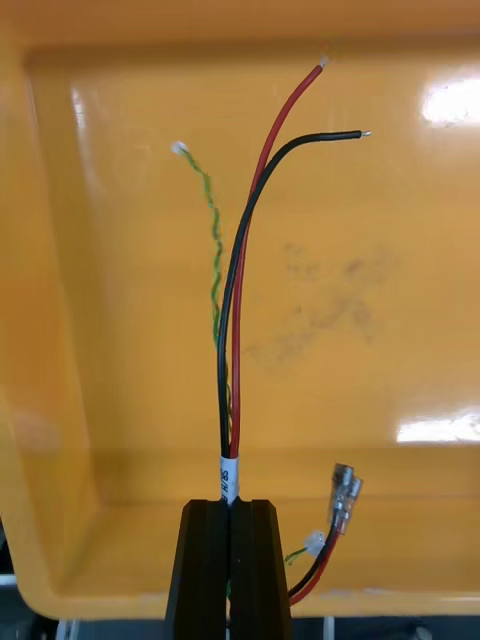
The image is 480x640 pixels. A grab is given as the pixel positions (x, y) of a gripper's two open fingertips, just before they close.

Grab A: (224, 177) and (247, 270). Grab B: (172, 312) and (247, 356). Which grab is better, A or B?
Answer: A

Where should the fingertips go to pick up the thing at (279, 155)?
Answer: [[227, 194], [271, 221]]

